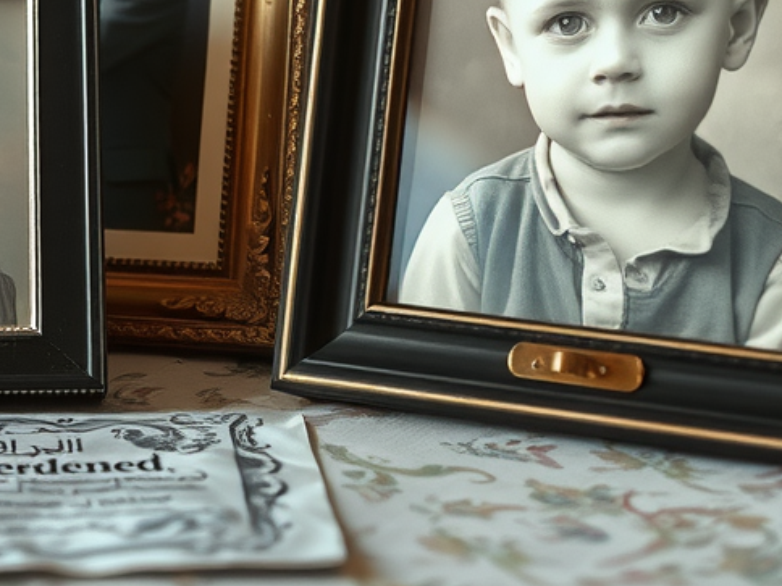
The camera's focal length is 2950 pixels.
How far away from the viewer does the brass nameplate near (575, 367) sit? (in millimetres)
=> 1146 mm
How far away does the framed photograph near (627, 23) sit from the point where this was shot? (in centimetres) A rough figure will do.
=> 116 cm
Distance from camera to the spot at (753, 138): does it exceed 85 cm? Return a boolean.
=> True
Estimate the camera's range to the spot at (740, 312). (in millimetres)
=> 1131 mm
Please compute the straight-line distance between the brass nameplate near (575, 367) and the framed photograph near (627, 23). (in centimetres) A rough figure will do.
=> 14 cm
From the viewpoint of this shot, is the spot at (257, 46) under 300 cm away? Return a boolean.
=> True
